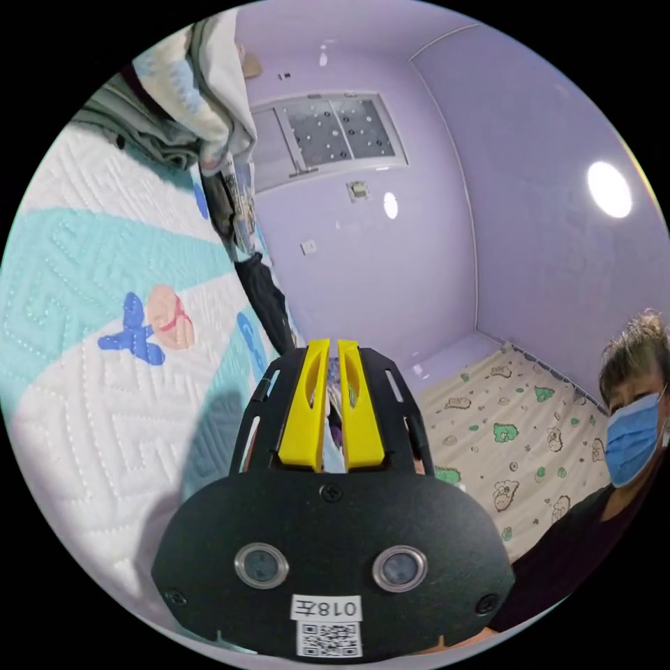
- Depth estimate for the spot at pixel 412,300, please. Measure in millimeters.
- 2268 millimeters
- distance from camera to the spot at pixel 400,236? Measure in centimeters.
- 188.2 centimeters
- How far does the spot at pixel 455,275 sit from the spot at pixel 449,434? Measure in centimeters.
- 201.3 centimeters
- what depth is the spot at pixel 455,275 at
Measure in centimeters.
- 232.0 centimeters
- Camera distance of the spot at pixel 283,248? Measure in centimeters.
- 161.4 centimeters
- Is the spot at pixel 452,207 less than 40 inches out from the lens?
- no
